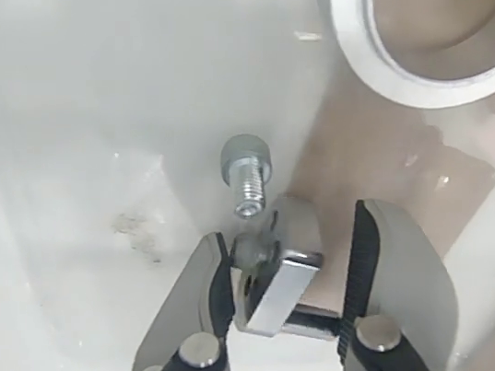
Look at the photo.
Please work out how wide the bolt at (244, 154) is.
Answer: 1.2 centimeters
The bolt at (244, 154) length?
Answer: 2.0 centimeters
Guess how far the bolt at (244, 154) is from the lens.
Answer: 10.7 centimeters
